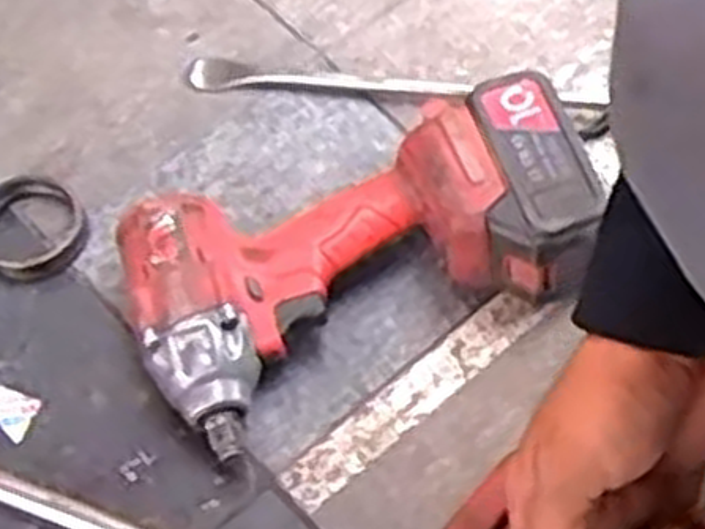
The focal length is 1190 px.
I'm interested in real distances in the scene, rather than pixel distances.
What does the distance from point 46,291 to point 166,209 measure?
100 millimetres

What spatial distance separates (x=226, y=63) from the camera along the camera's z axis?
0.77 metres

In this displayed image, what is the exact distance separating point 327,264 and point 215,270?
0.193 ft

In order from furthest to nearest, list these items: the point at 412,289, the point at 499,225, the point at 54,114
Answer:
the point at 54,114, the point at 412,289, the point at 499,225

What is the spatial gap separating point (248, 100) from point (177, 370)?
214mm

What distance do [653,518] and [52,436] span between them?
0.33 metres

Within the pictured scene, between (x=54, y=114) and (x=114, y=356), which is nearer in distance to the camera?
(x=114, y=356)

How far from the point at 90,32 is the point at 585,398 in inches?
19.03

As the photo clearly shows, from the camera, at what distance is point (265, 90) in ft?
2.50

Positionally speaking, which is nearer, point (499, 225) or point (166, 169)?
point (499, 225)

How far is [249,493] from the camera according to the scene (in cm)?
63.0

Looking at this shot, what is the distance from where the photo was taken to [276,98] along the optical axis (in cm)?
75.9

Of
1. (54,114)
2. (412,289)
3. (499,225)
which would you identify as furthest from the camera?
(54,114)

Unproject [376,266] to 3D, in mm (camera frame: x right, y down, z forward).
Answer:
(14, 1, 692)

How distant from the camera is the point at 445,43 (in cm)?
77.8

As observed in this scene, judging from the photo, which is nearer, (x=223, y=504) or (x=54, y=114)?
(x=223, y=504)

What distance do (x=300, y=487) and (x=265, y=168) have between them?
0.20m

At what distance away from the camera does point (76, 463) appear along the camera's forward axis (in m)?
0.65

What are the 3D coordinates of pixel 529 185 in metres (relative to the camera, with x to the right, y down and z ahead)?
(0.093, -0.041, 0.625)

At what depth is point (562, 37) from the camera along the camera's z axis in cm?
77.4

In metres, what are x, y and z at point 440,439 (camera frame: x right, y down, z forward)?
(0.047, 0.094, 0.638)

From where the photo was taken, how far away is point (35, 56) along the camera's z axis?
0.79m

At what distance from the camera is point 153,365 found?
61.7cm
